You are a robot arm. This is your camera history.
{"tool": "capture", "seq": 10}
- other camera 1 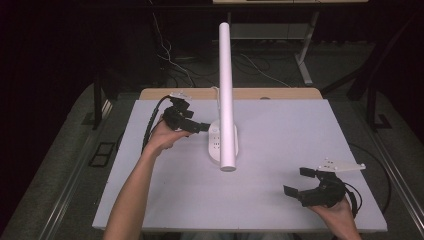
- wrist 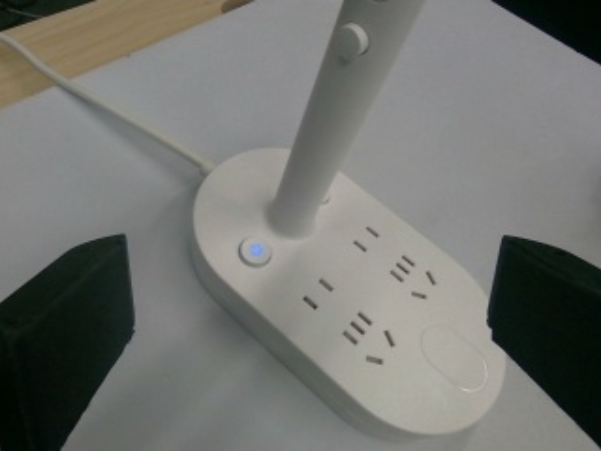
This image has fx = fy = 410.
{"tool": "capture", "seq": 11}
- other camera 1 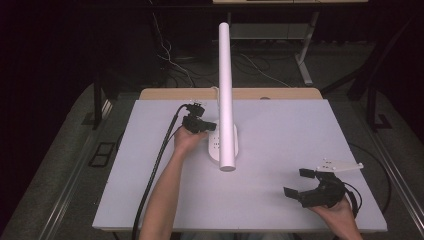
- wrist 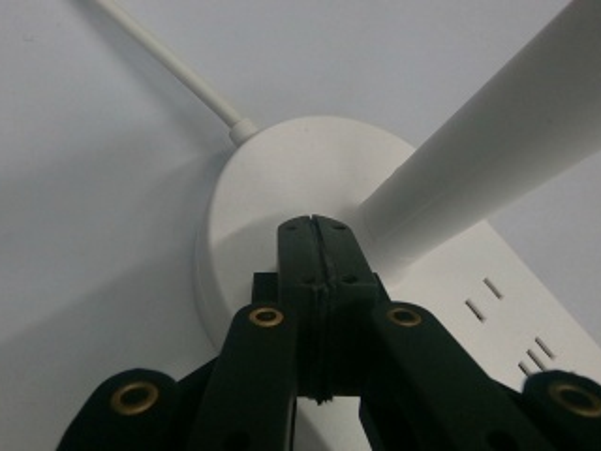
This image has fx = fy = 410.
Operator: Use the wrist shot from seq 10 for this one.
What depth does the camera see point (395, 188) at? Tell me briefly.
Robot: 11.3 inches or so.
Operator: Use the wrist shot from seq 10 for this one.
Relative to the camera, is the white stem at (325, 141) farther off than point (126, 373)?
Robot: no
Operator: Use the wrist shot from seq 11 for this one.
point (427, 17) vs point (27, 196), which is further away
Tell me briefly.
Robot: Point (427, 17).
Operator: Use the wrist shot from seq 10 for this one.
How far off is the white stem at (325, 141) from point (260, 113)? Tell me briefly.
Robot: Approximately 6.0 inches.
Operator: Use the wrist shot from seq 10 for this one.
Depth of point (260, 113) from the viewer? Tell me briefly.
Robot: Depth: 11.5 inches.
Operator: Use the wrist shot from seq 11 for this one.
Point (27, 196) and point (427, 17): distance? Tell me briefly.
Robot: ~10.1 inches
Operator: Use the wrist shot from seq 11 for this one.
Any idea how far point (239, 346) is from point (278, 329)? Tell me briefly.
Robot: They're about 0.3 inches apart.
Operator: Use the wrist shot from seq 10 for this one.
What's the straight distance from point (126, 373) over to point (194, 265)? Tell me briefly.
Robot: Just about 2.4 inches.
